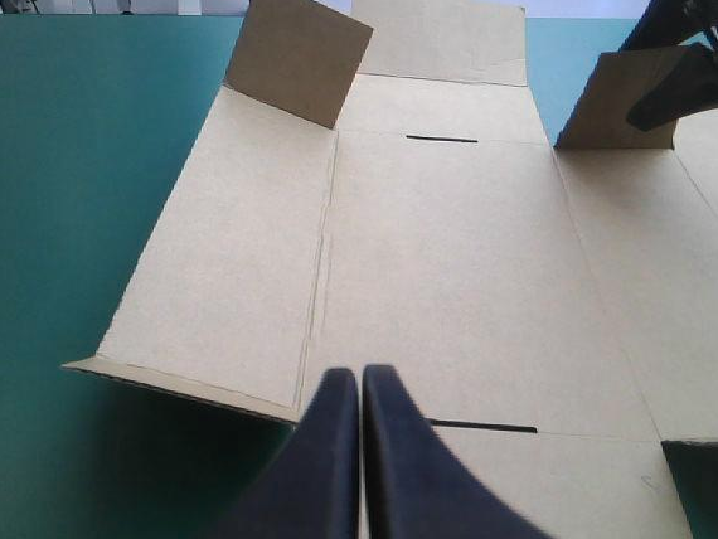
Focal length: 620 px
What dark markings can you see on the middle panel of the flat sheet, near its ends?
Thin, straight dark slits
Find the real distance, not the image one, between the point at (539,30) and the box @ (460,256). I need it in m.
Approx. 0.416 m.
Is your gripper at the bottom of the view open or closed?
My gripper looks closed, or very nearly so, with its two dark fingers side by side.
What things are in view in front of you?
An unfolded cardboard box lies on a dark green surface, with a black gripper at the bottom and another black gripper-like object at the upper right.
